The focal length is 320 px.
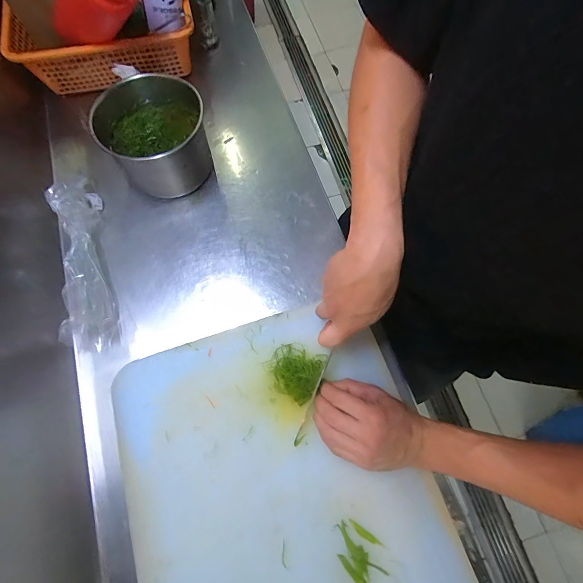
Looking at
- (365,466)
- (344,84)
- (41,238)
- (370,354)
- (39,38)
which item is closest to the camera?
(365,466)

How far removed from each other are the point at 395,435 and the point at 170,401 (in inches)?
10.54

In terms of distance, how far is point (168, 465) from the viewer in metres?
0.379

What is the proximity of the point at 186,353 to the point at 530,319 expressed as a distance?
0.437 metres

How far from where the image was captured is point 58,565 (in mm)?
426

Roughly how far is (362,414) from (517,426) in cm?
111.4

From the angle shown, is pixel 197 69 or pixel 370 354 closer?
pixel 370 354

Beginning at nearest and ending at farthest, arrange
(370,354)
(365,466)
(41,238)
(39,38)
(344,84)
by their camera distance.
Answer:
(365,466)
(370,354)
(41,238)
(39,38)
(344,84)

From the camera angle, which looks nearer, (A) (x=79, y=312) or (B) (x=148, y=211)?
(A) (x=79, y=312)

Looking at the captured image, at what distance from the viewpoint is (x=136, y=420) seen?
0.397 m

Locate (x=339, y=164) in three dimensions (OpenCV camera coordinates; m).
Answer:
(0.241, -0.633, 1.591)

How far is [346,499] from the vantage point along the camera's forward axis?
1.182ft

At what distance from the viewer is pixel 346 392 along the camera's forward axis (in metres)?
0.360

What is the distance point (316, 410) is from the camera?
14.29 inches

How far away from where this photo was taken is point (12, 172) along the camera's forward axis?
0.607 meters

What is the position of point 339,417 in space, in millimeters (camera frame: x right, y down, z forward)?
(52, 136, 344)

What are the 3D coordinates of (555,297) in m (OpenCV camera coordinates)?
(0.320, 0.008, 0.386)

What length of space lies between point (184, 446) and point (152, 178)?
0.376m

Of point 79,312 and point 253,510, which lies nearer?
point 253,510

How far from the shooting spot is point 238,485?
37.0 cm

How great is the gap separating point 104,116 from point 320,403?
0.505 meters

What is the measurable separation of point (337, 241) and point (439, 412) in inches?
20.87

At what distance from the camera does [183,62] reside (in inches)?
22.55
